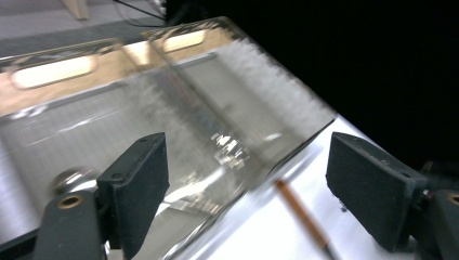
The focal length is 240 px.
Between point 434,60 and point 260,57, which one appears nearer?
point 260,57

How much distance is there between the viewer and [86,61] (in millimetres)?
302

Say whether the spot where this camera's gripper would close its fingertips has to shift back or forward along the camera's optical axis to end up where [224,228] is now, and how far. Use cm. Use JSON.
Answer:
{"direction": "forward", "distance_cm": 16.2}

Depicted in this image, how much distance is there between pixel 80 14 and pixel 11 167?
152.2 cm

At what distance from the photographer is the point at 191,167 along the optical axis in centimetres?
30.9

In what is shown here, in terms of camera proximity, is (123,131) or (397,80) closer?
(123,131)

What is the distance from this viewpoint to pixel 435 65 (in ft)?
1.609

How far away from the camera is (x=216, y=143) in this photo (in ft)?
1.052

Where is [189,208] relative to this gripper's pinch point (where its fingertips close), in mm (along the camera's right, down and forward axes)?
(-56, 85, 164)

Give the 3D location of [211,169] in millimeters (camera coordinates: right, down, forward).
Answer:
(-24, 53, 317)

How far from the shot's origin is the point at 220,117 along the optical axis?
286 millimetres

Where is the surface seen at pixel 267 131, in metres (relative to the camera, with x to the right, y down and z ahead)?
(0.063, 0.002, 0.386)

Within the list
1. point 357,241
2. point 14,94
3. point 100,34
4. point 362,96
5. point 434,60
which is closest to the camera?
point 14,94

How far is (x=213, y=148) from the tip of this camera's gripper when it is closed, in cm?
21.7

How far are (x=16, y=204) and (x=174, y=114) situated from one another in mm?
201

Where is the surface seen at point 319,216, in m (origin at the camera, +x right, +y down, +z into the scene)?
(0.124, 0.117, 0.320)

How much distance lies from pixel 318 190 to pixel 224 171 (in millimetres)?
144

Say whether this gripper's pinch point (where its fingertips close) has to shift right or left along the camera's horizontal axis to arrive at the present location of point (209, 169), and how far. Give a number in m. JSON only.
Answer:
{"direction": "left", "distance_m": 0.036}

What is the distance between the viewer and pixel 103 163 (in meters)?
0.280

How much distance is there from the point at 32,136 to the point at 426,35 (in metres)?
0.704

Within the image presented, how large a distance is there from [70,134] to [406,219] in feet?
1.096

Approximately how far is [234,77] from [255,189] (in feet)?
0.736

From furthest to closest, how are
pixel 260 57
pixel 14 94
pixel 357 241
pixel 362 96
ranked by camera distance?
pixel 362 96, pixel 260 57, pixel 357 241, pixel 14 94

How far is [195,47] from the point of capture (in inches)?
16.68

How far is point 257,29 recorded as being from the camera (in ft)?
2.845

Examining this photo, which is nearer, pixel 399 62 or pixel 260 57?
pixel 260 57

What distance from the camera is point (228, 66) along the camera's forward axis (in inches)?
18.07
